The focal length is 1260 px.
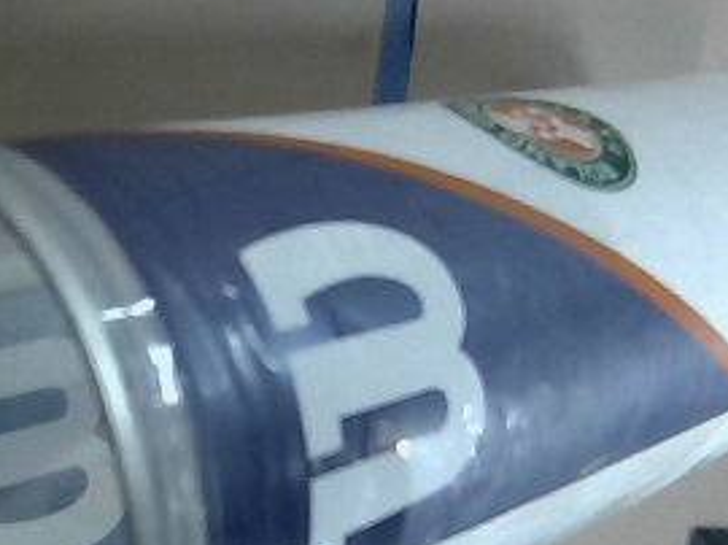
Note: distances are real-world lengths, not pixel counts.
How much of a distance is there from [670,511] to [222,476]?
310 millimetres

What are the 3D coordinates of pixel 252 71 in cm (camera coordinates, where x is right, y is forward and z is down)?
(-1.9, 20.9, -3.3)

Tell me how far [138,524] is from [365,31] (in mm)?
134

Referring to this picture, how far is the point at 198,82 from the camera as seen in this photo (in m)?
0.20

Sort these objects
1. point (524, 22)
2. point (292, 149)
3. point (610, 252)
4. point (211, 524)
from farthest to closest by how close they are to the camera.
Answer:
point (524, 22), point (610, 252), point (292, 149), point (211, 524)

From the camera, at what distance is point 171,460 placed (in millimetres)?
113

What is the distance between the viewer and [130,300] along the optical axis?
0.381 ft

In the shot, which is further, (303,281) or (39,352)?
(39,352)

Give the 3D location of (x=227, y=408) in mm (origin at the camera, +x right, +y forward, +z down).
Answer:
(-13, 119, 13)

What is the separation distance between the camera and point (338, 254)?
13.7cm

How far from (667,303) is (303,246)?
0.07m

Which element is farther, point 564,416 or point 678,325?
point 678,325

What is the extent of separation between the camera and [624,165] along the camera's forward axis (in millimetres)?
187

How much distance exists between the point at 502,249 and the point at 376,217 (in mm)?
20

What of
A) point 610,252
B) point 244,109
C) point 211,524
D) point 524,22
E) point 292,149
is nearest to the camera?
point 211,524

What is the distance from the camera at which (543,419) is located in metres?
0.16

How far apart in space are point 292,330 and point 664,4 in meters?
0.21

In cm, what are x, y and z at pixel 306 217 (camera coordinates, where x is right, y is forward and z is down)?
(-0.6, 13.7, -0.6)

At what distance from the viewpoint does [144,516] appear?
11.2 cm

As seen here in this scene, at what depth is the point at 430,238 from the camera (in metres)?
0.15

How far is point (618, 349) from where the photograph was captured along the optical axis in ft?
0.56

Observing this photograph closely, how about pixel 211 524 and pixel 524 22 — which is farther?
pixel 524 22

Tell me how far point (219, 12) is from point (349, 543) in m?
0.10
